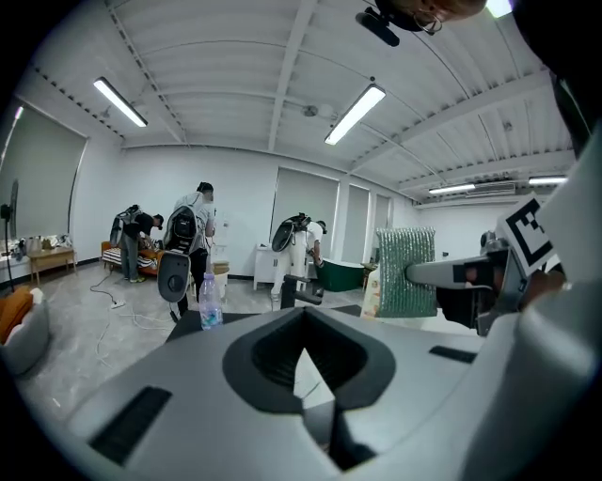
Input: Where along the depth axis is point (346, 293), counting from the camera? In feet, please. Answer in a sentence.
Output: Seen from the camera, point (346, 293) lies at a depth of 8.7 ft.
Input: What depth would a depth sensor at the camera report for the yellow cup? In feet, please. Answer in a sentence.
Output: The camera can't see the yellow cup from here.
Input: Find the sponge. Give the pixel, then the depth in feet.
Output: (407, 272), 0.5 ft
Input: I want to know how far point (289, 209) is from the camera. In feet, please. Answer in a sentence.
Output: Looking through the camera, point (289, 209) is about 10.1 ft away.
